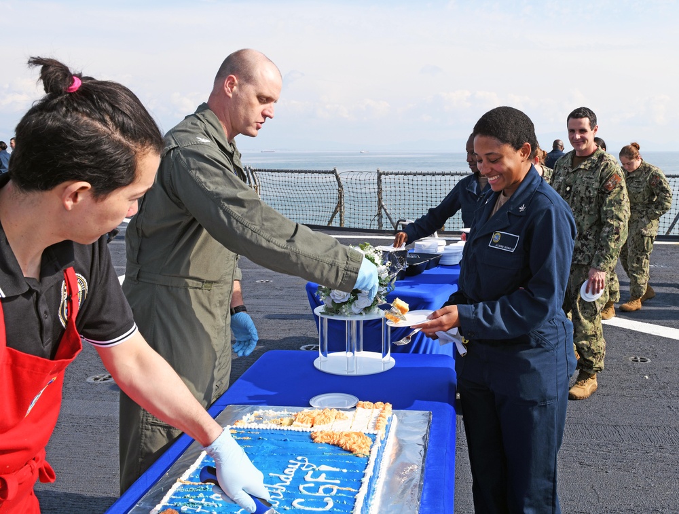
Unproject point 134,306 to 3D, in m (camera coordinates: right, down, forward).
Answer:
(-0.72, 0.17, 2.10)

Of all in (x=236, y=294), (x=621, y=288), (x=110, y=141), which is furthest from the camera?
(x=621, y=288)

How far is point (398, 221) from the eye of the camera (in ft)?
19.7

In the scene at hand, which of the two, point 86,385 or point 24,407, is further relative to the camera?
point 86,385

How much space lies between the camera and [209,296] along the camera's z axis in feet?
7.07

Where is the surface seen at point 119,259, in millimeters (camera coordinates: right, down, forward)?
(-3714, 34, 10156)

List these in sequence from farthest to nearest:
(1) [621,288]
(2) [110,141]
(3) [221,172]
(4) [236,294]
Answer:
(1) [621,288] → (4) [236,294] → (3) [221,172] → (2) [110,141]

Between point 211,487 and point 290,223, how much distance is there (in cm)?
79

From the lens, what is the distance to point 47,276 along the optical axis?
1225 mm

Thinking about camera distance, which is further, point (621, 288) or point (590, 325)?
point (621, 288)

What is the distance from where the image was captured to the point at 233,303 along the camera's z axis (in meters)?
2.86

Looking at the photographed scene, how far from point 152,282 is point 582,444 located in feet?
9.58

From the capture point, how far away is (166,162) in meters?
1.99

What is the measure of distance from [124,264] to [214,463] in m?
8.39

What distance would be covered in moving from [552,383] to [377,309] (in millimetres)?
697

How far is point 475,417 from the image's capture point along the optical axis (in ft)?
7.68

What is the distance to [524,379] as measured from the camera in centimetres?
213

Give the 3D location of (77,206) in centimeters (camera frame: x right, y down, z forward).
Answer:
(-49, -9, 112)

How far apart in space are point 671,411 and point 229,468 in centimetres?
387

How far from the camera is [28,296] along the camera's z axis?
119 cm

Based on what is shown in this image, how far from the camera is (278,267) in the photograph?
6.01ft

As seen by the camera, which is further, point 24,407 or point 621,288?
point 621,288

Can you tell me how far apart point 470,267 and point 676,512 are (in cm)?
180
